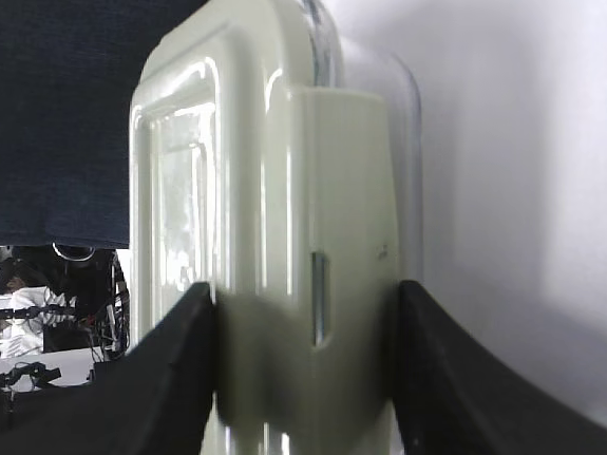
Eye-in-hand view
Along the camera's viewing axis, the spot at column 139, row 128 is 16 centimeters out.
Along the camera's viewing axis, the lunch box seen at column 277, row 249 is 10 centimeters out.
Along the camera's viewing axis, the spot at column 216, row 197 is 11 centimeters out.
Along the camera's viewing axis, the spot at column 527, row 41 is 10 centimeters out.
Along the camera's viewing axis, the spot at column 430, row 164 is 13 centimeters out.
